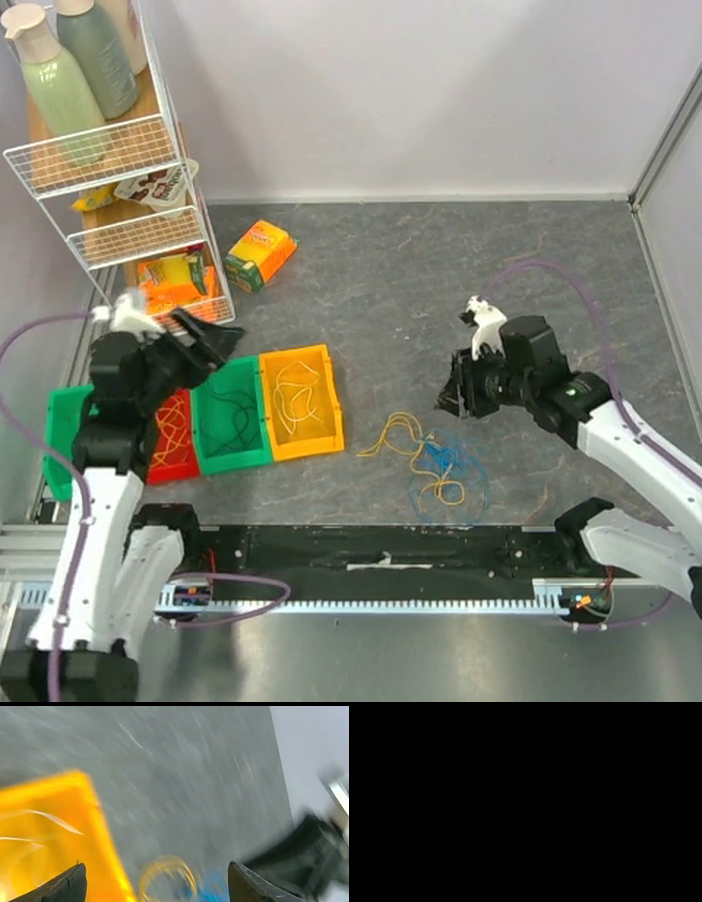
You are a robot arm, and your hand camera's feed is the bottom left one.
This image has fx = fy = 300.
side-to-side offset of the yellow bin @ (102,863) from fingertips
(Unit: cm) Left 5.0 cm
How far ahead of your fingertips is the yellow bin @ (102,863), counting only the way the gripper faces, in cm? Approximately 7.4 cm
